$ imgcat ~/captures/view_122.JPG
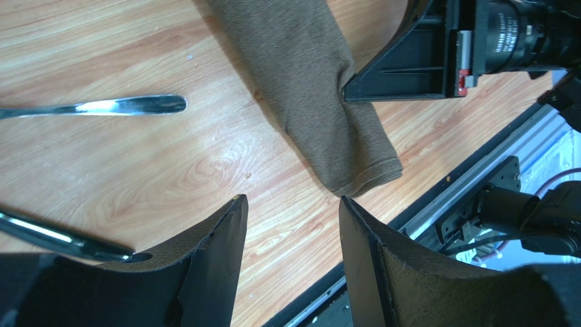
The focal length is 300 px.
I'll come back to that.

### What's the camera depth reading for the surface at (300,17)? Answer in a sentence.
Along the camera's viewing axis, the surface at (300,17) is 23.9 centimeters out.

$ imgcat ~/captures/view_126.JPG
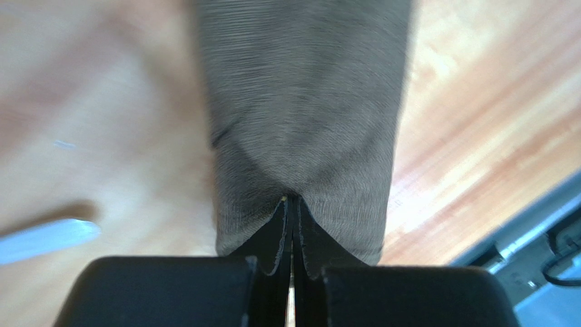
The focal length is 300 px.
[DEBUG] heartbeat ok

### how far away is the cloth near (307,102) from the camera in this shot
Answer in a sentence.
The cloth near (307,102) lies at roughly 13.4 centimeters from the camera.

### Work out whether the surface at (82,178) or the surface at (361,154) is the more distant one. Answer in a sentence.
Depth comparison of the surface at (82,178) and the surface at (361,154): the farther is the surface at (361,154).

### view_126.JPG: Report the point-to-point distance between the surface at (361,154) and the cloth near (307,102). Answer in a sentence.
The surface at (361,154) and the cloth near (307,102) are 4.4 centimeters apart.

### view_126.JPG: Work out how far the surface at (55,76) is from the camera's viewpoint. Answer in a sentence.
The camera sees the surface at (55,76) at a depth of 10.2 centimeters.

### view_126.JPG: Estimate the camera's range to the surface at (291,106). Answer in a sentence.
The surface at (291,106) appears at a camera distance of 13.3 centimeters.

